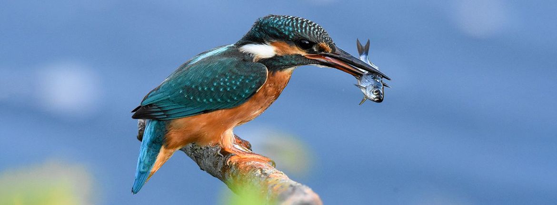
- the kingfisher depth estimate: 505 millimeters
